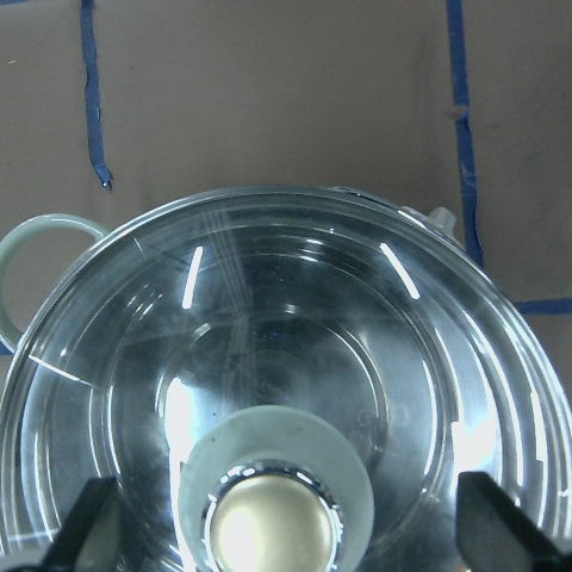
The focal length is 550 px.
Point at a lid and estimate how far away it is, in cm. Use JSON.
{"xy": [428, 348], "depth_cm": 28.3}
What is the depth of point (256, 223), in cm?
24.8
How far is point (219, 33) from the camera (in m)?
0.365
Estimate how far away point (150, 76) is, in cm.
36.7
